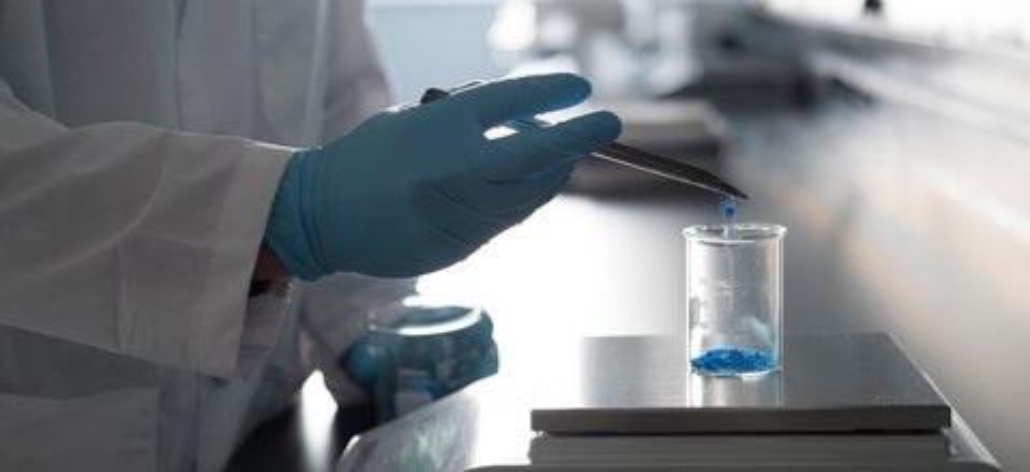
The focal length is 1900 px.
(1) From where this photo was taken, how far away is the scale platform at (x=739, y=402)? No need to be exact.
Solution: Roughly 85 cm
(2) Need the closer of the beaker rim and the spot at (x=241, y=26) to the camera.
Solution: The beaker rim
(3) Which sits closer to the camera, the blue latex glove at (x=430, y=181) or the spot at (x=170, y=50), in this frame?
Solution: The blue latex glove at (x=430, y=181)
